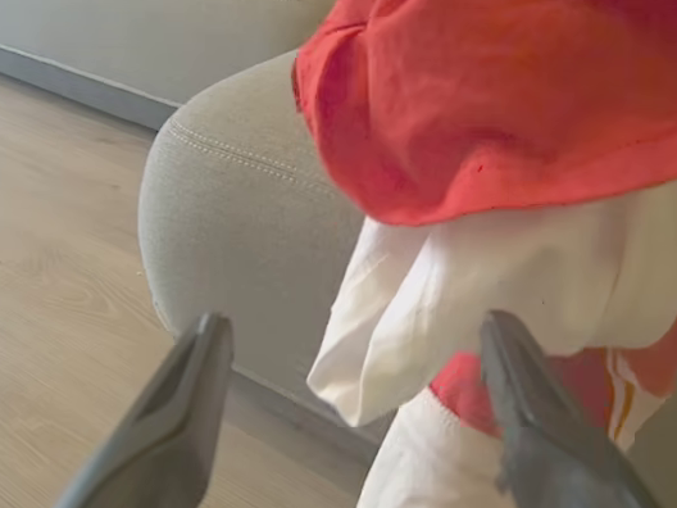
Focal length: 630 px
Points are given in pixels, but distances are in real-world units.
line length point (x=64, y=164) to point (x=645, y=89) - 119 cm
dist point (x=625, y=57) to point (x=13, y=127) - 136 cm
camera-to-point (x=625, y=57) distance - 12 cm
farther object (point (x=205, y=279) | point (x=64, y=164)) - point (x=64, y=164)
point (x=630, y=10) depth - 12 cm
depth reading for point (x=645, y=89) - 12 cm
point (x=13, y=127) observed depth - 127 cm
